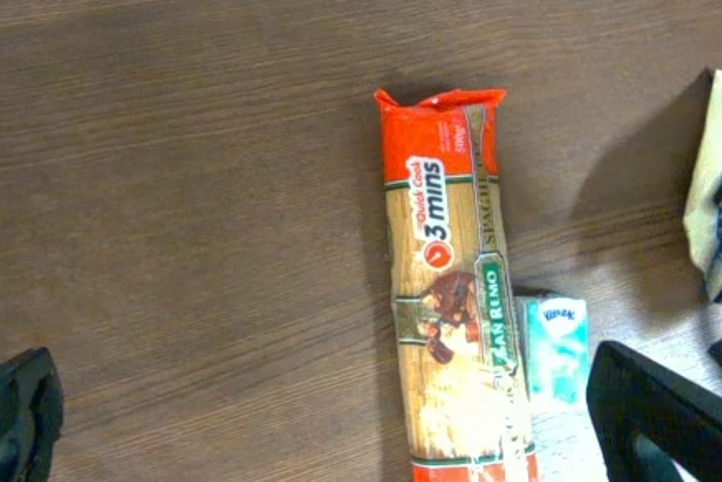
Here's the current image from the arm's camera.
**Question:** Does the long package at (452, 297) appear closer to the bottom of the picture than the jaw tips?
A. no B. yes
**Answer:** A.

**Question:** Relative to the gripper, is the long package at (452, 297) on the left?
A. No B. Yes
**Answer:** A.

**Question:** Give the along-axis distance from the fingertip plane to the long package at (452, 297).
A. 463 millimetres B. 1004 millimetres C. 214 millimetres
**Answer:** C.

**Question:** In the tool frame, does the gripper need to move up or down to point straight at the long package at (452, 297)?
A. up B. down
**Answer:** B.

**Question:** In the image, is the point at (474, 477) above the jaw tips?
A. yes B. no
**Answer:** B.

